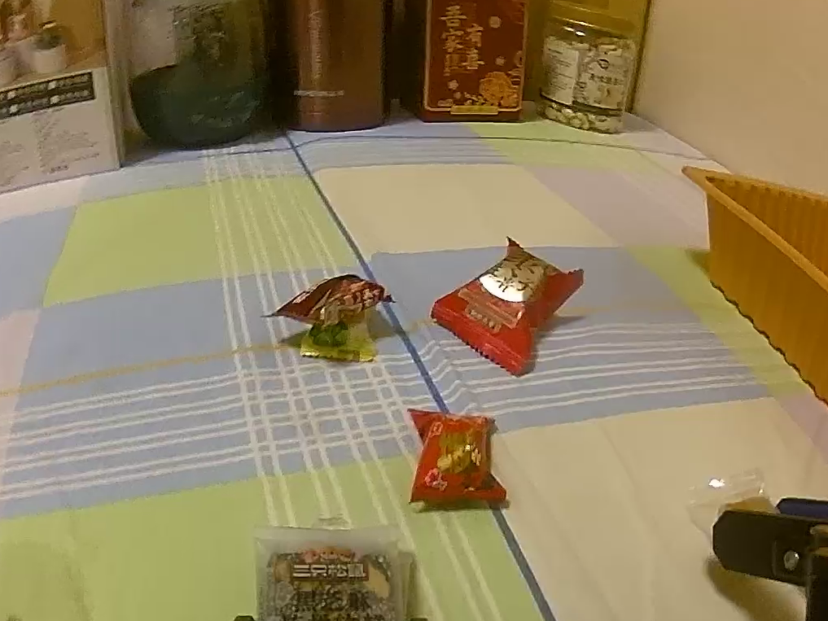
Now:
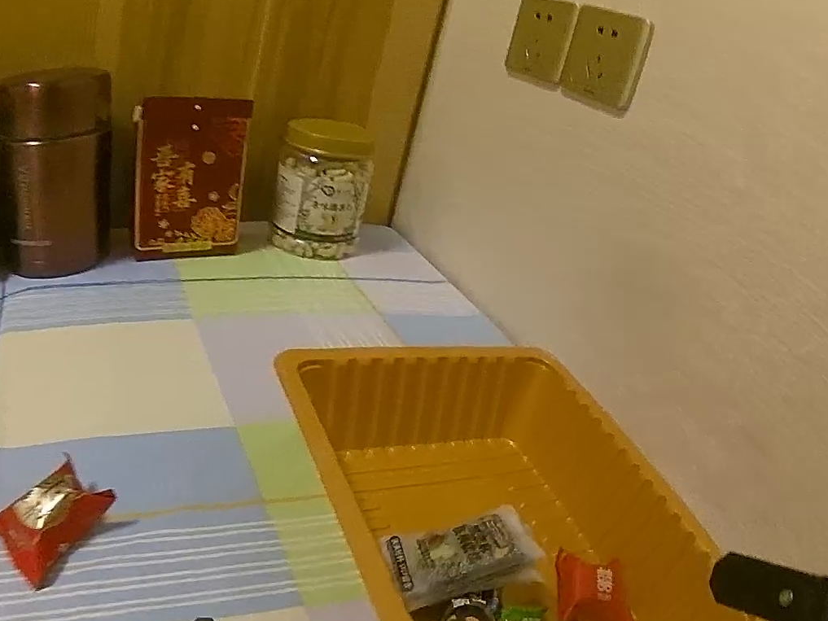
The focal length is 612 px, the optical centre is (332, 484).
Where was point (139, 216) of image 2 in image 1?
[429, 75]
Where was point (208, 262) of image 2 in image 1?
[497, 126]
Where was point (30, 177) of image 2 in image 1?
[317, 26]
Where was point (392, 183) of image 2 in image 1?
[632, 71]
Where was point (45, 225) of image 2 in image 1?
[332, 75]
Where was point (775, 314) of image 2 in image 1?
out of view
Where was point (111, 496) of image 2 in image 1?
[580, 277]
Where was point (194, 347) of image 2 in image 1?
[538, 185]
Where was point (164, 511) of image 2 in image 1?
[606, 310]
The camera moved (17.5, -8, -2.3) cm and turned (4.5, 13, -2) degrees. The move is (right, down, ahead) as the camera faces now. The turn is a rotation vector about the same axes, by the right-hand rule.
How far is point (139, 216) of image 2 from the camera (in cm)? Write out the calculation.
In image 1: (429, 75)
Lens distortion: too large to triangulate
Estimated depth ≈ 52.2 cm
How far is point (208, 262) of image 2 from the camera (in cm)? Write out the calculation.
In image 1: (497, 126)
Lens distortion: too large to triangulate
Estimated depth ≈ 57.5 cm
